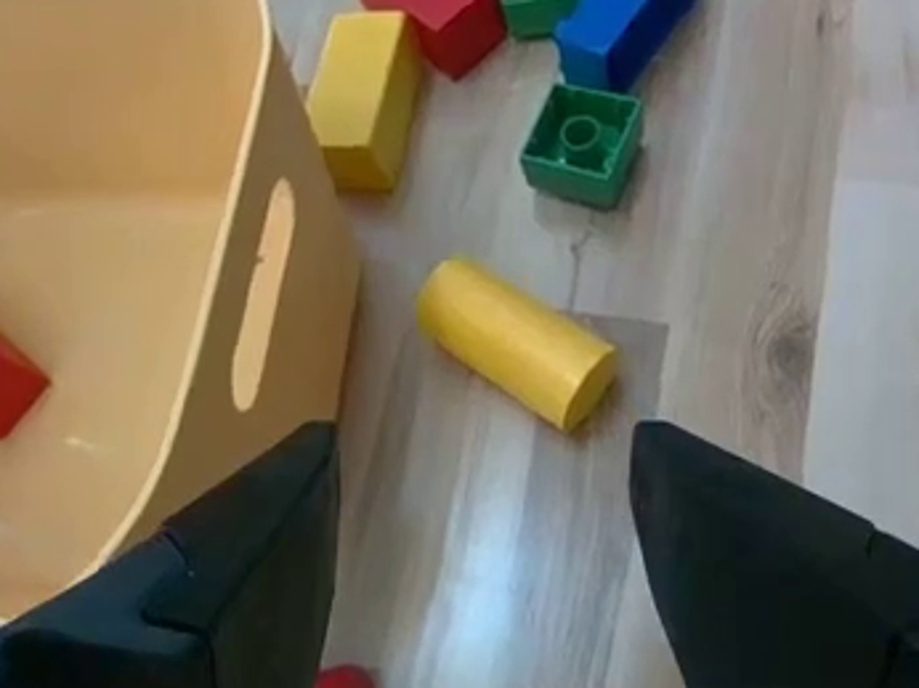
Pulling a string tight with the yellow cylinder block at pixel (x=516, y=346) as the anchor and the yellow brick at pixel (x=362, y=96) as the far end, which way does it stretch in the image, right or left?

left

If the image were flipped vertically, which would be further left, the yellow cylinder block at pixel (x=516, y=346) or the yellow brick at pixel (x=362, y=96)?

the yellow brick

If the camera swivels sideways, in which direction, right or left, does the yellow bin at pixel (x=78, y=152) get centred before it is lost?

left

